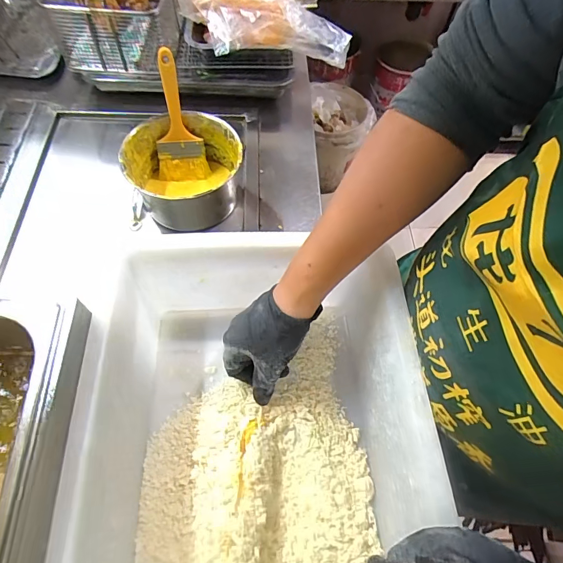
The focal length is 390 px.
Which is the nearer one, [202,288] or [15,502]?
[15,502]

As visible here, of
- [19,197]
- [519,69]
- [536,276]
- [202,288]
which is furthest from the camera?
[19,197]

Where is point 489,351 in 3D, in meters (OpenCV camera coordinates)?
(0.149, 0.050, 0.277)

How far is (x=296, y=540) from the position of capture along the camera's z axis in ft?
1.349

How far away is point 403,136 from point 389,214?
7.0cm

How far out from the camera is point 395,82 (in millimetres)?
2020

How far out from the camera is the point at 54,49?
778 millimetres

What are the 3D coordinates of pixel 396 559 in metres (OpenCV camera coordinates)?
(0.088, 0.212, 0.295)

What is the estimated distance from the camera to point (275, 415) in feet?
1.543

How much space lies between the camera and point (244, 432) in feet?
1.464

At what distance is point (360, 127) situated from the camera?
1.684m

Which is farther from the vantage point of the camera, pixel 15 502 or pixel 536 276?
pixel 15 502

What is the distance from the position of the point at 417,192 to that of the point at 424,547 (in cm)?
29.7

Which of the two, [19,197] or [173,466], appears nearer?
[173,466]

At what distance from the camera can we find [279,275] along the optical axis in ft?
1.667

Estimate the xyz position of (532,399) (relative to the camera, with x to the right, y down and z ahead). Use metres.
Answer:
(0.164, 0.077, 0.252)

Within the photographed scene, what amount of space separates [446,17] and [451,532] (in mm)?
2615

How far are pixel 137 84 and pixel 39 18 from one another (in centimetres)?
21.6

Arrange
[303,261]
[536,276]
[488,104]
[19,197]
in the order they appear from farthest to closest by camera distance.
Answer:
[19,197], [303,261], [488,104], [536,276]

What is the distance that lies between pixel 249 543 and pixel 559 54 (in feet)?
1.559

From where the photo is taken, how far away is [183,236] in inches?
17.60

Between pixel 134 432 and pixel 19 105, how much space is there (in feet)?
2.476

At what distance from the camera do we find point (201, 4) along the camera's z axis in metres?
0.744
